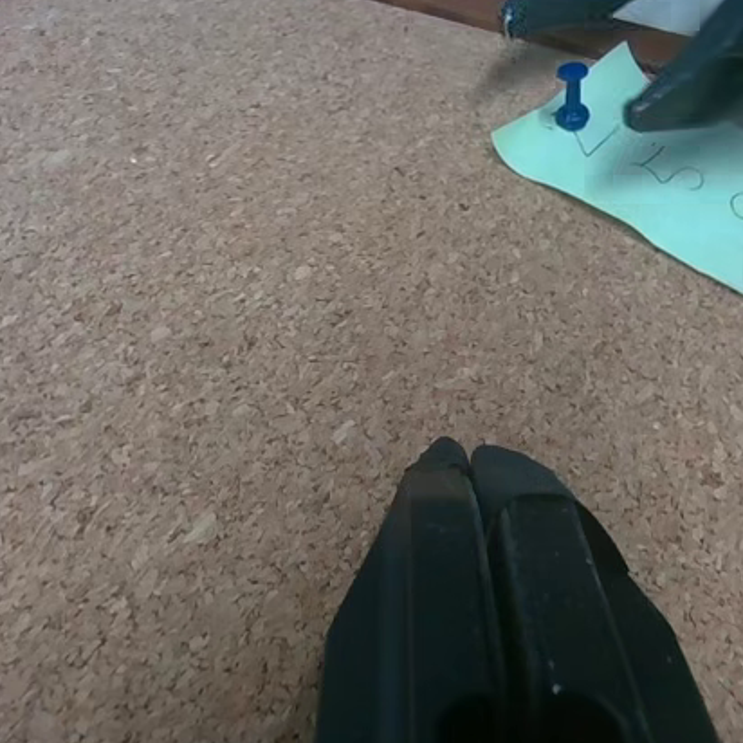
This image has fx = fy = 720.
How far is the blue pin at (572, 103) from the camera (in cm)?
14.8
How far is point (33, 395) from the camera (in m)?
0.11
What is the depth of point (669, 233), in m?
0.14
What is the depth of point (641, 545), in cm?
10.1
